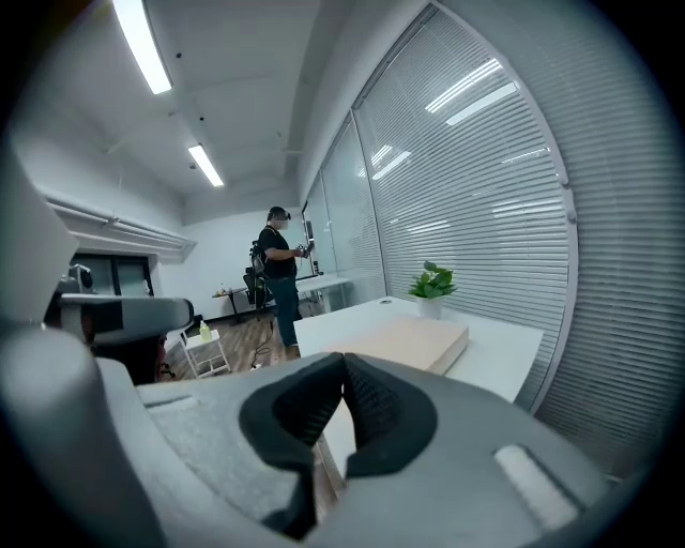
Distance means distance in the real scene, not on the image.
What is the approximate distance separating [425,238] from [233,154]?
3.79m

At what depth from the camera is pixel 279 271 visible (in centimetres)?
166.8

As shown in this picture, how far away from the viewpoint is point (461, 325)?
0.36 meters

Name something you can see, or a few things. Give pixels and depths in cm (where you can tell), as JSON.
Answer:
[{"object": "table", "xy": [497, 353]}, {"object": "box", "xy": [412, 338], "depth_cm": 36.2}]

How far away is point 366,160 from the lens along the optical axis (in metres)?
1.13

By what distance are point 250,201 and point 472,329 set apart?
4.77 metres

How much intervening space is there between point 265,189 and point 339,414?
4806mm

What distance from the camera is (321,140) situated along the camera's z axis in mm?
1849

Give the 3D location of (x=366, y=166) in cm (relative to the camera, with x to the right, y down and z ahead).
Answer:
(17.7, -87.3, 115.3)

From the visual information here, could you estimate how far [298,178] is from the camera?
3641 mm

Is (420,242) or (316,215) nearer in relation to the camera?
(420,242)

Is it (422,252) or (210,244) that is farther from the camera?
(210,244)

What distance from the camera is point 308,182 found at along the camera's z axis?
110.53 inches

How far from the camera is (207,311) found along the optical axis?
325.7 centimetres

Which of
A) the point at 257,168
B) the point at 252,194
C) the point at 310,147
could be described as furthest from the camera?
the point at 252,194

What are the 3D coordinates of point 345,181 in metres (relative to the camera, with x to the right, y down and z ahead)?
(0.006, -0.981, 1.559)

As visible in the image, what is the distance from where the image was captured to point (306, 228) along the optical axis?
4047 millimetres

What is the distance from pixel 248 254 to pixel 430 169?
13.430ft
